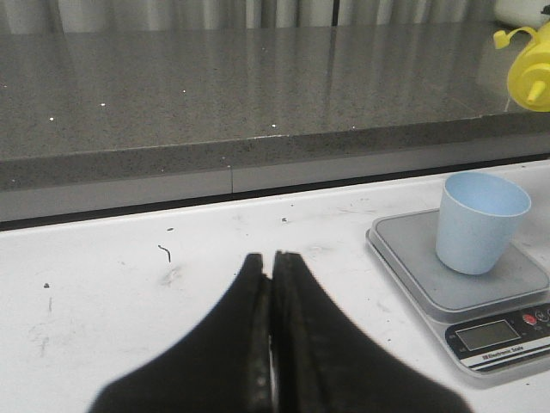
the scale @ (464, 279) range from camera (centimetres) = 41.7
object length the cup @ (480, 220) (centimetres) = 10.1
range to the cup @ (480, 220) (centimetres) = 37.3
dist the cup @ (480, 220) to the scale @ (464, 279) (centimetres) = 7.5
